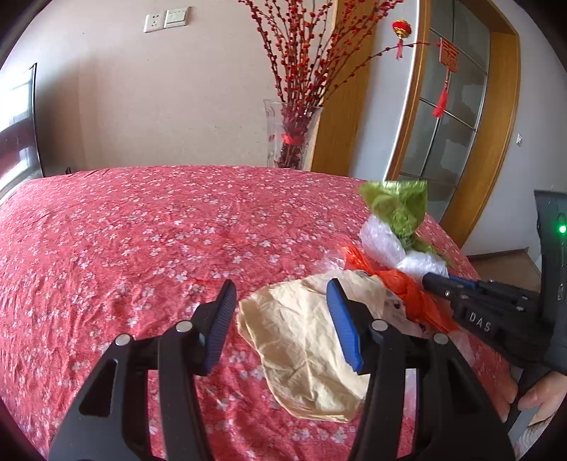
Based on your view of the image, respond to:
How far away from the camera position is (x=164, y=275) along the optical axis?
7.54 inches

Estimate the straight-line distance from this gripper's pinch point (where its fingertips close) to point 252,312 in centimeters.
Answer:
5.7

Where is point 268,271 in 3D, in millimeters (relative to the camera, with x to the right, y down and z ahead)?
(-13, 40, 216)

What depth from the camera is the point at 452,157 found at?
1.161 meters

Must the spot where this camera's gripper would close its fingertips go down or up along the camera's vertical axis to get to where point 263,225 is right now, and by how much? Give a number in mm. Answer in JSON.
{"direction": "up", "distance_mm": 42}

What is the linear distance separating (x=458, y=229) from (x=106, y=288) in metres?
1.957

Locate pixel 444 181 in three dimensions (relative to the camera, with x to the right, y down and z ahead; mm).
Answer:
(1239, -381, 1286)

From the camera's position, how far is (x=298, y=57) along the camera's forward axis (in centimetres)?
34.4

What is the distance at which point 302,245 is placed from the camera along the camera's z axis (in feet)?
0.832

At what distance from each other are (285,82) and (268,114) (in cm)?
8.5

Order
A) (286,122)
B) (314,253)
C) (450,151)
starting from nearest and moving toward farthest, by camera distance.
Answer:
(314,253), (286,122), (450,151)

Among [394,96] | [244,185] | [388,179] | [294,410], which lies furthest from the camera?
[388,179]

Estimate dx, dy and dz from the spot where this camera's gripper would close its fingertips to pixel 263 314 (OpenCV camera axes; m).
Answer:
(-0.015, 0.035, 0.042)

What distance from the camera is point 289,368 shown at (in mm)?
138

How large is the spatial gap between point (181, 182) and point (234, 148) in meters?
0.492

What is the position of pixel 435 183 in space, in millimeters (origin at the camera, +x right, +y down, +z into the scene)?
(1138, -355, 1294)

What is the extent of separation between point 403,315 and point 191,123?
84.3 cm

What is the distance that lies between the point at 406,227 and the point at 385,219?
0.077ft

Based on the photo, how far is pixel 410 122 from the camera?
72.5 centimetres

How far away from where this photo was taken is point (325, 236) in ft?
0.903

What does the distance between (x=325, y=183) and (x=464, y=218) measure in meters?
1.566

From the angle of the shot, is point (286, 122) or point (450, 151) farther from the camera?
point (450, 151)

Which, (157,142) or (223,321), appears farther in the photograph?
(157,142)

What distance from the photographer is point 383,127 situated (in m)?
0.756

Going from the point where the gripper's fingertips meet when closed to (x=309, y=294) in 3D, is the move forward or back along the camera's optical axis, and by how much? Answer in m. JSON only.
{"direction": "forward", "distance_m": 0.032}

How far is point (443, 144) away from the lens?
1.097m

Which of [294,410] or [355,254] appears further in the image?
[355,254]
